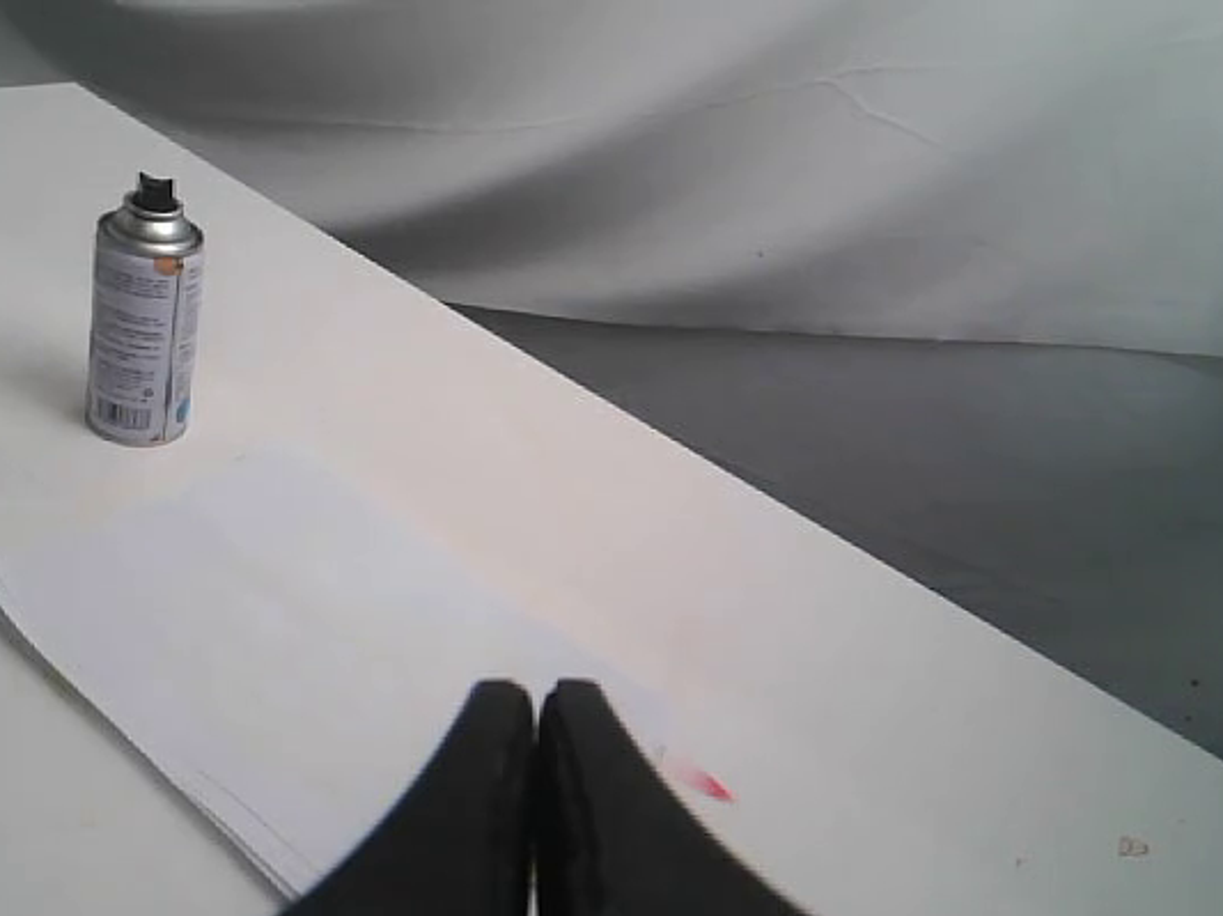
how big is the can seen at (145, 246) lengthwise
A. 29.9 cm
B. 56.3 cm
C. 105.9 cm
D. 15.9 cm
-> D.
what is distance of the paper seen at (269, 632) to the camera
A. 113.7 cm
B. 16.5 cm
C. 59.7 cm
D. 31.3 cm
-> C.
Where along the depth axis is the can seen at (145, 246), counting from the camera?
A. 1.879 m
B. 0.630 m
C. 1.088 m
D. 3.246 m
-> B.
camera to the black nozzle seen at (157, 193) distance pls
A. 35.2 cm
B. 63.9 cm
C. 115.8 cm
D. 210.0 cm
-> B.
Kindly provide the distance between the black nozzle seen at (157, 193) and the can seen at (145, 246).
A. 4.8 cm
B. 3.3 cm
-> B.
